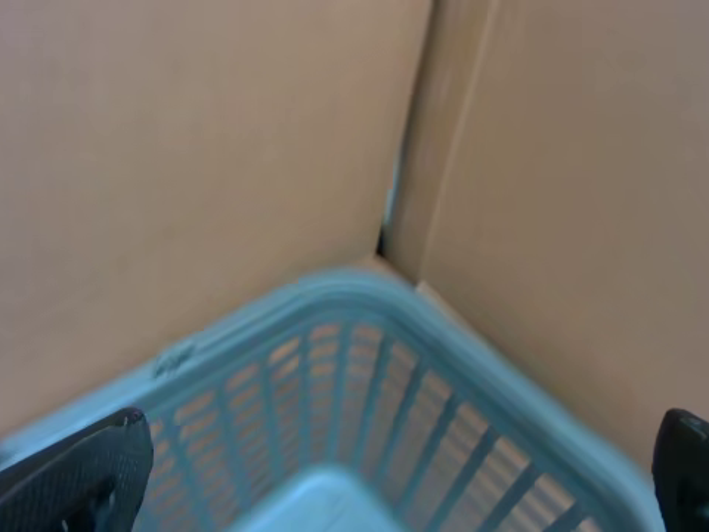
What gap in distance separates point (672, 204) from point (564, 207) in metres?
0.12

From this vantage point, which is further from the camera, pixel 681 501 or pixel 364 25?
pixel 364 25

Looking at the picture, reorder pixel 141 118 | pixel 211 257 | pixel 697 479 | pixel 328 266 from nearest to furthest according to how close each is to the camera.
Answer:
pixel 697 479 < pixel 141 118 < pixel 211 257 < pixel 328 266

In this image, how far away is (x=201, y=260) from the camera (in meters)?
0.60

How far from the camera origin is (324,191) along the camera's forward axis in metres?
0.69

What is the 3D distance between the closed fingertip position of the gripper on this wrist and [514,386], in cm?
24.8

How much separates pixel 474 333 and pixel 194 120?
49.2 cm

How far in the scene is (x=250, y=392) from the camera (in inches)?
14.49

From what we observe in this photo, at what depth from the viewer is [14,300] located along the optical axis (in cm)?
46.2

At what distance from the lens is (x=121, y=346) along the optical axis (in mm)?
585

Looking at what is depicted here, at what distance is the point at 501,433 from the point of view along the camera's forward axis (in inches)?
12.81

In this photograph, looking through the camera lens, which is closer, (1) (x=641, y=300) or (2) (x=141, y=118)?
(2) (x=141, y=118)

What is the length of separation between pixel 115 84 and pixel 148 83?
0.089 feet

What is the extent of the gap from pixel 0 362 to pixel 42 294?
0.08m

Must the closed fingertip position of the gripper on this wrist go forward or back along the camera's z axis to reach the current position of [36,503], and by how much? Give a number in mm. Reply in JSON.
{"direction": "back", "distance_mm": 25}

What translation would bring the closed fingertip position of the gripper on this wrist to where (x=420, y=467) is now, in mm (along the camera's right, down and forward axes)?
(50, 141, 317)

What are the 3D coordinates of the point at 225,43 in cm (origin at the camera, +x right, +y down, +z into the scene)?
(-11.9, -20.7, 45.6)

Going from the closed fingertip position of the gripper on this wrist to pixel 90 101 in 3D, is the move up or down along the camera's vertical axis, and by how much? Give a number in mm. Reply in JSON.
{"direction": "up", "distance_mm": 168}

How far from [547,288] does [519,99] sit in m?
0.24

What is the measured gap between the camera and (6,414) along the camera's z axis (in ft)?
1.74

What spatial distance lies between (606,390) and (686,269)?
0.20 meters

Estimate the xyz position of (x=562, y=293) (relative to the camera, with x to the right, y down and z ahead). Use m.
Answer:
(0.263, 0.035, 0.588)

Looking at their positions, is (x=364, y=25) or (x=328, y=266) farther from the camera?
(x=328, y=266)

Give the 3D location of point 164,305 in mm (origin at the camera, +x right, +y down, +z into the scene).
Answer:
(-227, 47, 597)

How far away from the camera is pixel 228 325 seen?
32.9cm

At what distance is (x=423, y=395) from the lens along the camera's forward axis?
1.236ft

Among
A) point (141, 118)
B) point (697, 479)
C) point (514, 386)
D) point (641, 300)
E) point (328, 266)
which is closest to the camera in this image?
point (697, 479)
